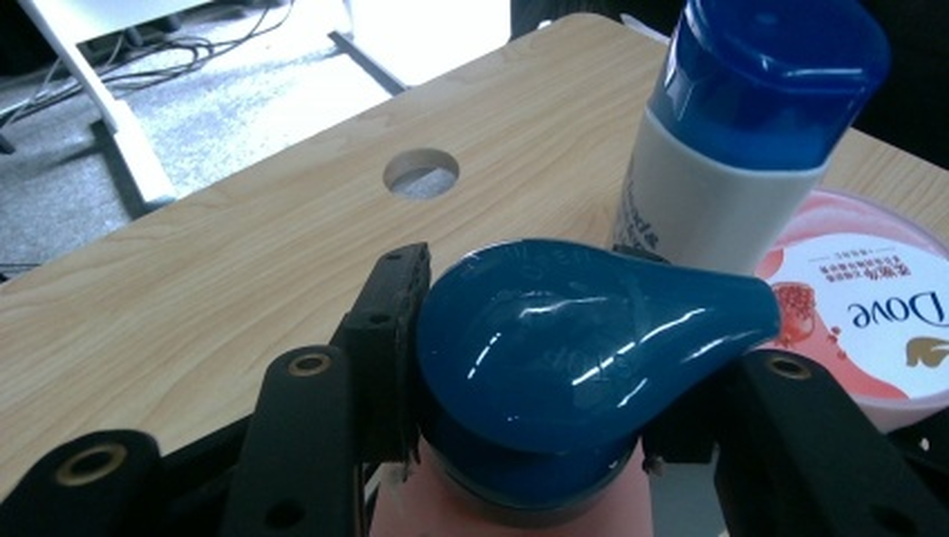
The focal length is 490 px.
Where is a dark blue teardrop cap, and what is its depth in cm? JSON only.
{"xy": [583, 345], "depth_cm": 6.9}
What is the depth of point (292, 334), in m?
0.248
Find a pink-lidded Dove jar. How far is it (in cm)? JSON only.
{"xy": [869, 312], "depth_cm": 16.1}
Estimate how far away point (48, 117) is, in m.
1.422
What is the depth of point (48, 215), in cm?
117.7
